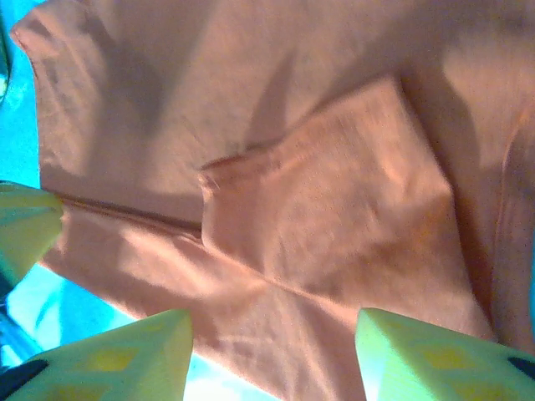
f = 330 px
Projected onto the approach axis, the distance from the fingertips to the fabric located at [334, 193] comes to 10 centimetres.
The side of the gripper that the fabric located at [334, 193] is on is the right.
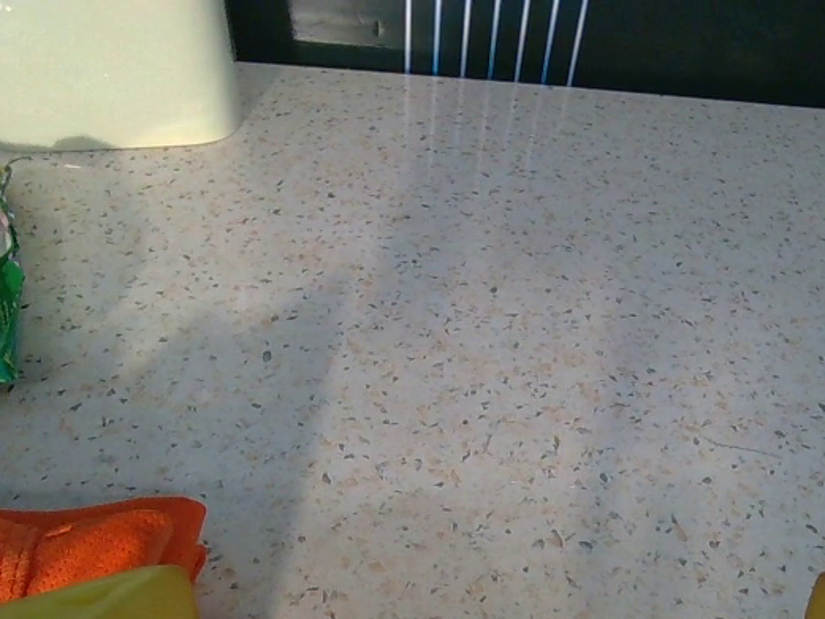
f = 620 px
Projected onto the approach axis, the distance from the fingertips to the t-shirt located at [81, 546] comes to 3 centimetres.
The side of the gripper that the t-shirt located at [81, 546] is on is the left.
